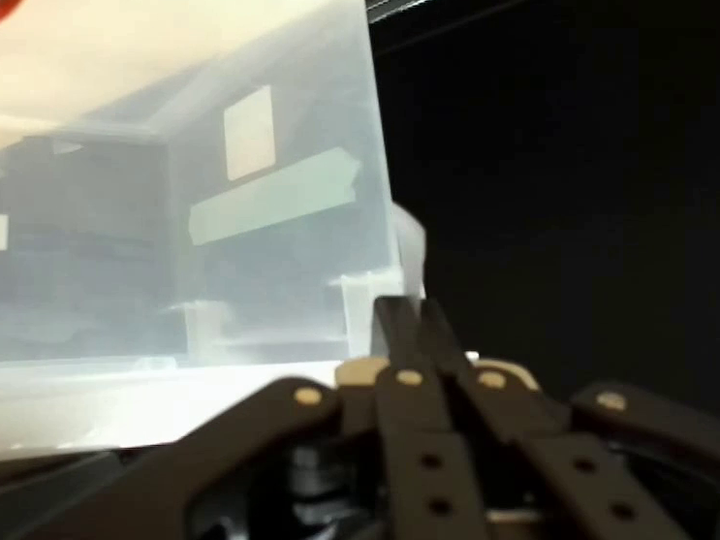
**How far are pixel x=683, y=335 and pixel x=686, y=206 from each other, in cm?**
8.9 centimeters or so.

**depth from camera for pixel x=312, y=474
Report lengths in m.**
Pixel x=312, y=474 sits about 0.119 meters away.

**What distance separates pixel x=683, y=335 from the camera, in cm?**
I'd say 51.7 centimeters.

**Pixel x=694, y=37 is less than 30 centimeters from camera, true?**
no

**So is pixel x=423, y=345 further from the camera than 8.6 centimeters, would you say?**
yes

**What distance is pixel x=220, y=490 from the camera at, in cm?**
About 9.5 centimeters from the camera.

